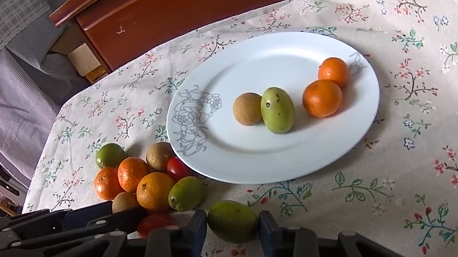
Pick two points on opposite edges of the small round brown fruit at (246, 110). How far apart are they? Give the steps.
True size ≈ 2.8 cm
Edges: (246, 92), (247, 125)
Apparent size = √((247 − 246)² + (125 − 92)²) = 33 px
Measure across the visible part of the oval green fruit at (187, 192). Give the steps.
True size ≈ 3.0 cm
Edges: (172, 207), (201, 181)
Apparent size = √((201 − 172)² + (207 − 181)²) = 39 px
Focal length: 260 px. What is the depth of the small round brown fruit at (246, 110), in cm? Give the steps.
Distance = focal length × true size ÷ apparent size = 260 × 2.8 ÷ 33 = 22.1 cm
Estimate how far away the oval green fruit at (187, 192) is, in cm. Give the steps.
Distance = focal length × true size ÷ apparent size = 260 × 3.0 ÷ 39 = 20.0 cm
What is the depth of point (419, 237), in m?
0.124
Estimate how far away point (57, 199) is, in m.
0.271
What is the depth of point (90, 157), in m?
0.295
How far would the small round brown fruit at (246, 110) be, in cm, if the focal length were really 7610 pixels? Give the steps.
Distance = focal length × true size ÷ apparent size = 7610 × 2.8 ÷ 33 = 645.7 cm
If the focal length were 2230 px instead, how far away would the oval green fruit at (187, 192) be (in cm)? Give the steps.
Distance = focal length × true size ÷ apparent size = 2230 × 3.0 ÷ 39 = 171.5 cm
